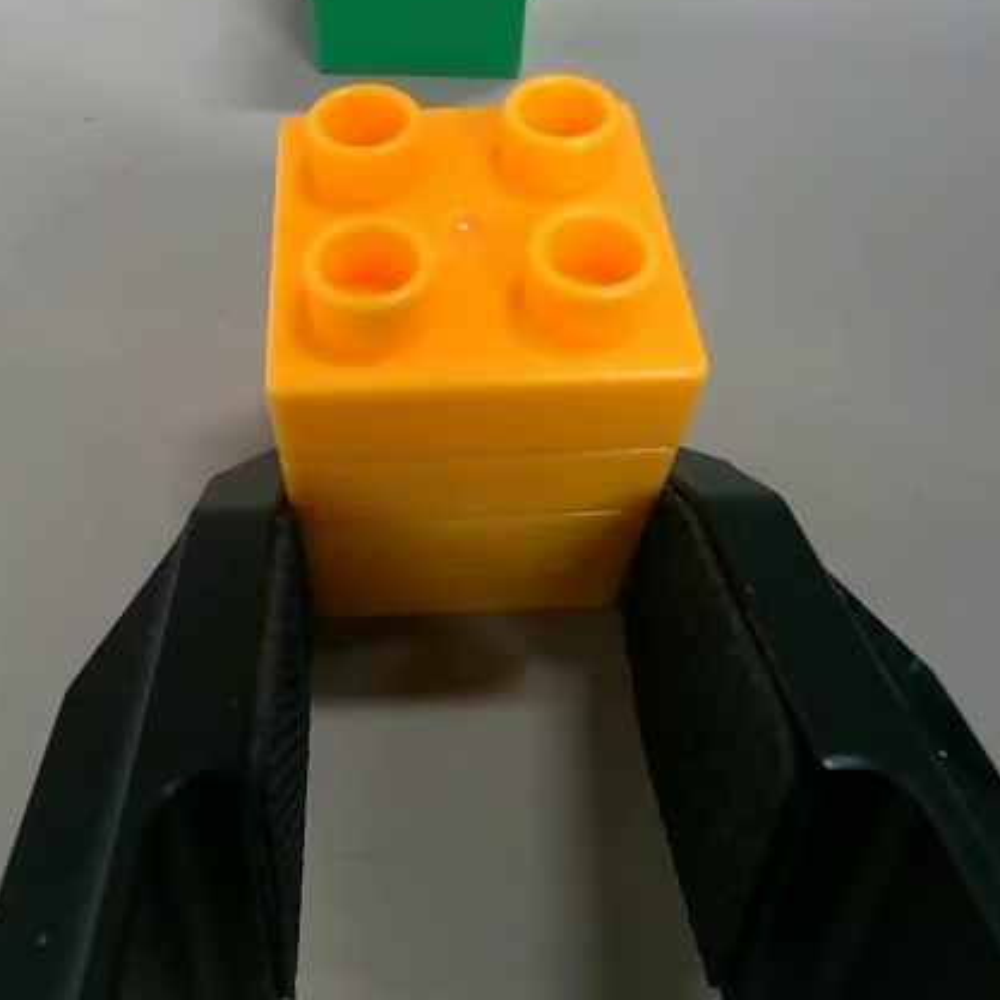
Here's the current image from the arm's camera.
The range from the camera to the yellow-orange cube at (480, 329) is 0.07 metres.
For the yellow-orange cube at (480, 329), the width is 0.03 metres.
